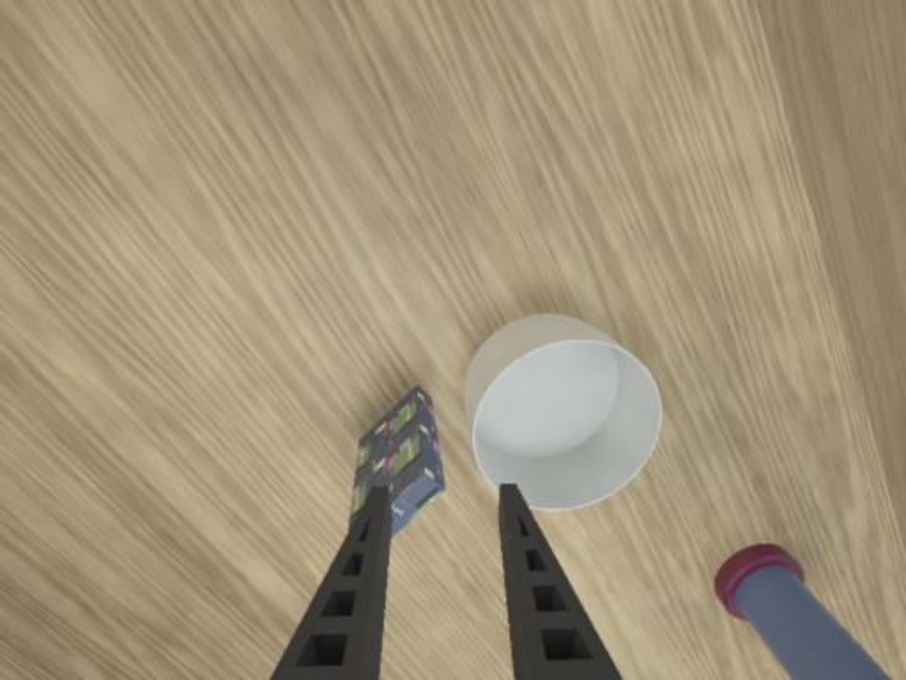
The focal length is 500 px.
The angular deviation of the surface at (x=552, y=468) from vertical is 4 degrees.
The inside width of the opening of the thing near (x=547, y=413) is 14 cm.
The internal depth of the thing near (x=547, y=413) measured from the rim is 7 cm.
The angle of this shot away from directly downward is 21 degrees.
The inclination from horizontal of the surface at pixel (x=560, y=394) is 0 degrees.
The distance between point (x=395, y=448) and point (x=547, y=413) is 15 cm.
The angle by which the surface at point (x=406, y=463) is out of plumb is 0 degrees.
